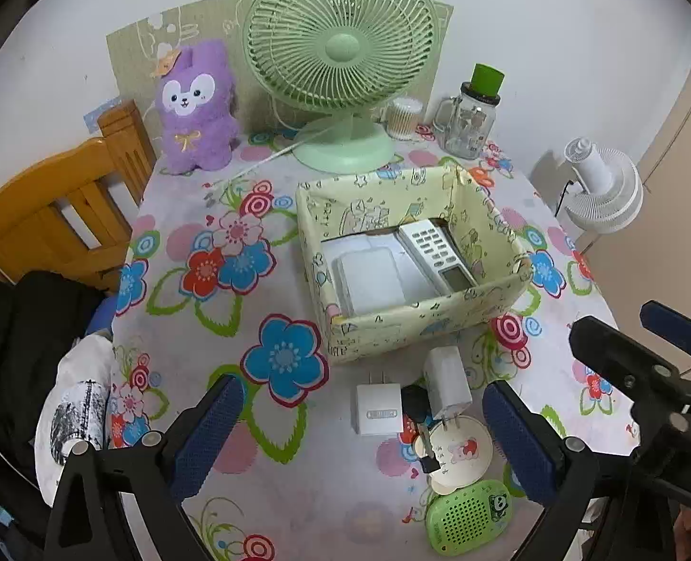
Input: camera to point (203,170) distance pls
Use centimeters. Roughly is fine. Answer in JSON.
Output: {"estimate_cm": 43}
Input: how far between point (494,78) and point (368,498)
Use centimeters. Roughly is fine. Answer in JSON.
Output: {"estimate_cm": 59}
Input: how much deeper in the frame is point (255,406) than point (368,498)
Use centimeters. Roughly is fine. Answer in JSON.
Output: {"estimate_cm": 4}
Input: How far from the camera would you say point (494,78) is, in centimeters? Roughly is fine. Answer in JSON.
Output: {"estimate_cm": 35}
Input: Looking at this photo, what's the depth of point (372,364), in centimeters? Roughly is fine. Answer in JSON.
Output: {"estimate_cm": 28}
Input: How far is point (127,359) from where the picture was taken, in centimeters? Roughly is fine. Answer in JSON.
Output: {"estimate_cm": 26}
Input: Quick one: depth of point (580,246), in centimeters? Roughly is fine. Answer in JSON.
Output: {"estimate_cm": 111}
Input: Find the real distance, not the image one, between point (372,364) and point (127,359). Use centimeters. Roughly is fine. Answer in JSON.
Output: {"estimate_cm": 28}
